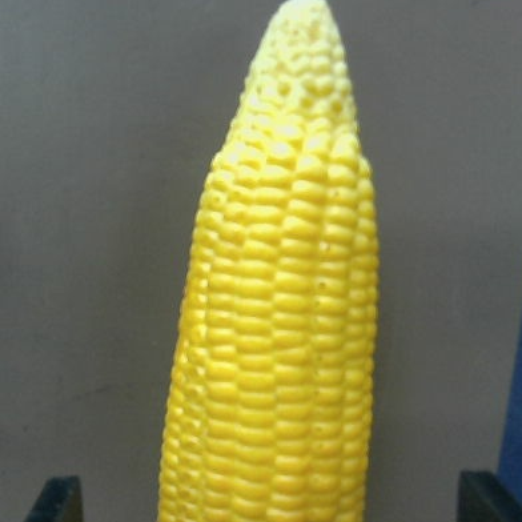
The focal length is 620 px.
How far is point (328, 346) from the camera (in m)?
0.127
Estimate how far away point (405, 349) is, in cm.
17.0
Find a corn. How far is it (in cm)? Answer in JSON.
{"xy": [270, 394], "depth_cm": 12.7}
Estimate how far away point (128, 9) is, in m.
0.155
